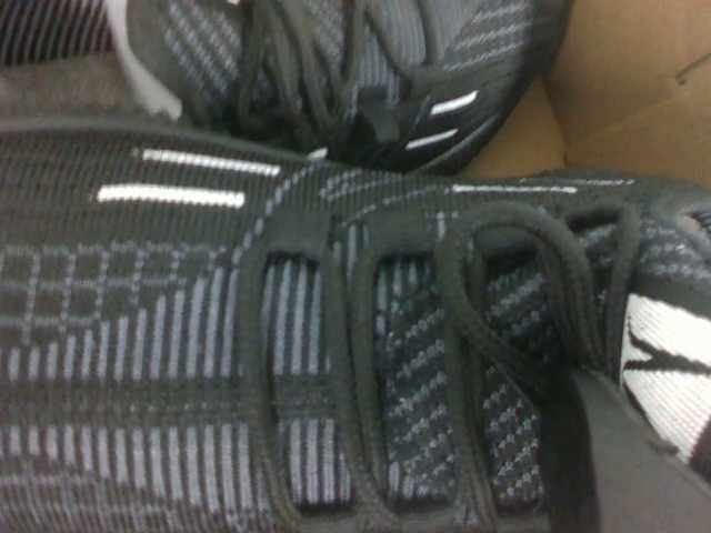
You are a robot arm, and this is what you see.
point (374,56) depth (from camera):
7.9 inches
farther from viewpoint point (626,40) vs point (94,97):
point (626,40)
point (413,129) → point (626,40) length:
4.1 inches
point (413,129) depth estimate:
8.9 inches
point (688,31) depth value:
9.5 inches
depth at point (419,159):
9.6 inches
